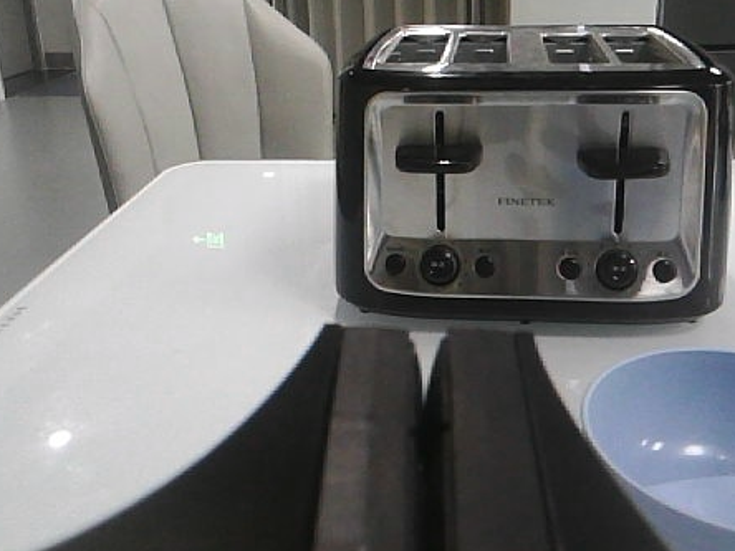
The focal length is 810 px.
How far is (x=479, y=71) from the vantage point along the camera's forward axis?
49.1 centimetres

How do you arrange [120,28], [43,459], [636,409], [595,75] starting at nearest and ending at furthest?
[636,409]
[43,459]
[595,75]
[120,28]

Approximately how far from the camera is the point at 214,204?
0.796m

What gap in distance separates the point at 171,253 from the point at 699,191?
0.420 meters

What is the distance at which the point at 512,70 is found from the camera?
19.20 inches

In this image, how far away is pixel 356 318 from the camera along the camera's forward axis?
0.564 meters

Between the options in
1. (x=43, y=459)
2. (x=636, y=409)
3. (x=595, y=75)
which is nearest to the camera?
(x=636, y=409)

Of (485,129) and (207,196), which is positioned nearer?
(485,129)

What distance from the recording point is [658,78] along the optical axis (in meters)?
0.470

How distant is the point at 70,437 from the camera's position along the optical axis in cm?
46.1

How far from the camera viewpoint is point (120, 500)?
0.410m

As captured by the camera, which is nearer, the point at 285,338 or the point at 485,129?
the point at 485,129

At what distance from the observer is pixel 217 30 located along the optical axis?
1.525 meters

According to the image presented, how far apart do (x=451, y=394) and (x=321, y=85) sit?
1557mm

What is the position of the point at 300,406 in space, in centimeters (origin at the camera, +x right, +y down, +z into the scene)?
(-0.8, 1.5, 9.5)

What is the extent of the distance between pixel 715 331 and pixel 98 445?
1.245 ft

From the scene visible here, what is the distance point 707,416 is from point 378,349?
34.4cm

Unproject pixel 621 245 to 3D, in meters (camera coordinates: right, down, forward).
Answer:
(0.162, -0.019, 0.509)

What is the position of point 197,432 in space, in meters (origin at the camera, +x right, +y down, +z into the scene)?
(-0.090, 0.084, 0.457)

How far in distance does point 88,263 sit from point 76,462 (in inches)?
10.53

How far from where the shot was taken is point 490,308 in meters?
0.534

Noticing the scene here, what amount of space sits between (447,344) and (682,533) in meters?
0.239

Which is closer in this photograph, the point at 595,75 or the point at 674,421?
the point at 674,421
